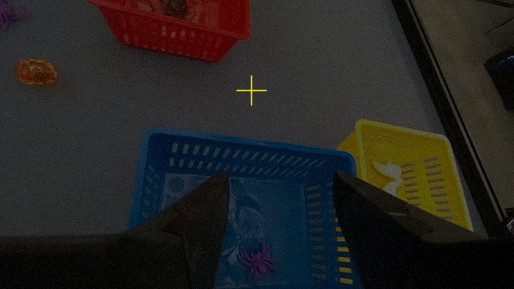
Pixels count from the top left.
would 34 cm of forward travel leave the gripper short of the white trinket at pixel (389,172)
no
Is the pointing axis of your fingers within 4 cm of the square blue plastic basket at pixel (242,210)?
no
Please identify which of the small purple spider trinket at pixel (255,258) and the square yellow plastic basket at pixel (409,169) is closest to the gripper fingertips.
the small purple spider trinket
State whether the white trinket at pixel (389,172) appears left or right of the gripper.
right
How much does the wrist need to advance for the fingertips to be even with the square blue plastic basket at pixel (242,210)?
8.4 cm
